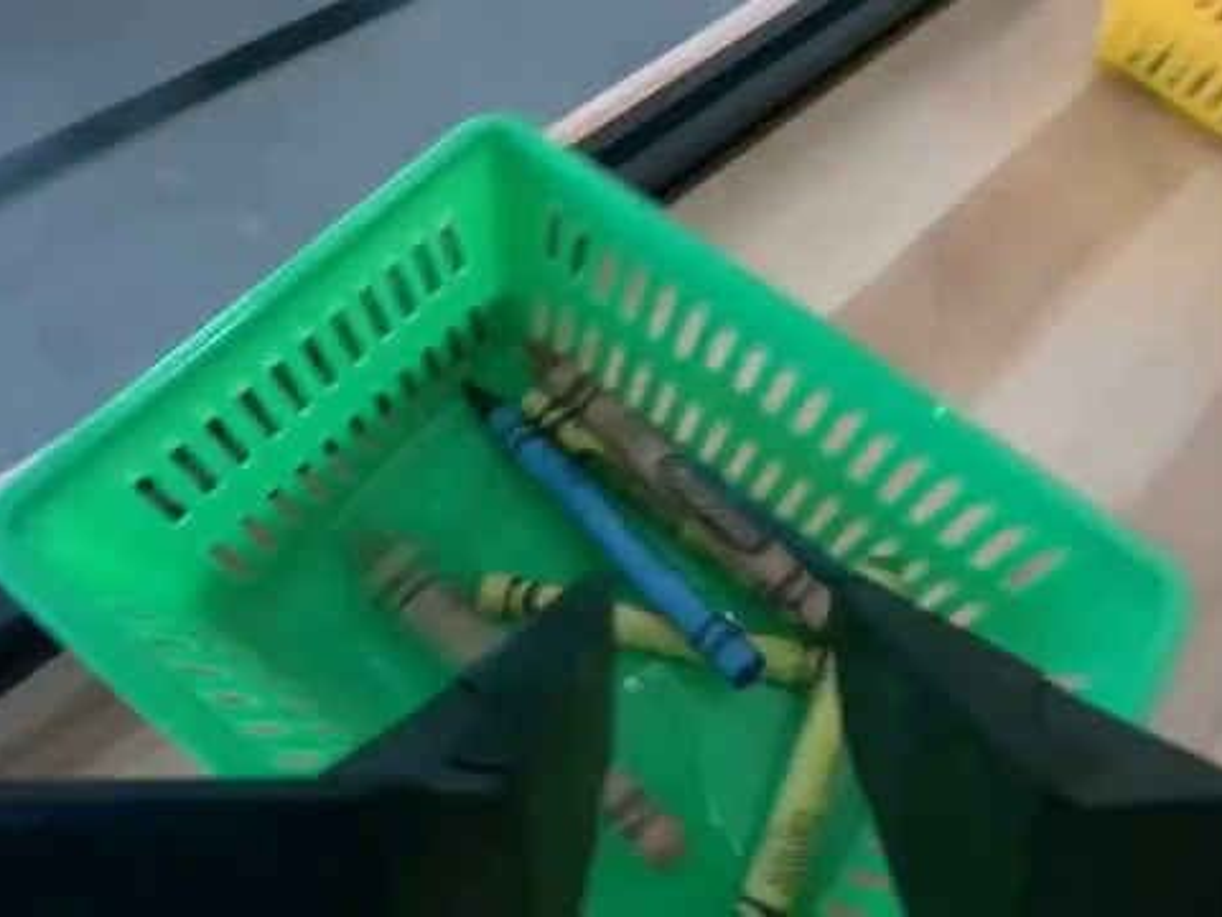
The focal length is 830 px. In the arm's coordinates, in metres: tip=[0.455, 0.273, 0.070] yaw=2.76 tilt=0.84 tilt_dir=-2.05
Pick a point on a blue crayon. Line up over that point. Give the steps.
Blue crayon: at (714, 635)
Where the gripper would land: (668, 706)
Gap right in the image ≈ 0.008 m
Gap up in the image ≈ 0.011 m
Image right, in the arm's axes = (cos(yaw), sin(yaw)) = (cos(2.76), sin(2.76)) = (-0.928, 0.372)
Image up, in the arm's axes = (-sin(yaw), cos(yaw)) = (-0.372, -0.928)
Move = gap right · image right + gap up · image up = 0.008 · (-0.928, 0.372) + 0.011 · (-0.372, -0.928) = (-0.012, -0.007) m
New position = tip + move = (0.455, 0.273) + (-0.012, -0.007) = (0.443, 0.266) m
Length of the move = √((-0.012)² + (-0.007)²) = 0.014 m
Lined up already (within 0.02 m)? 0.014 < 0.02, so yes
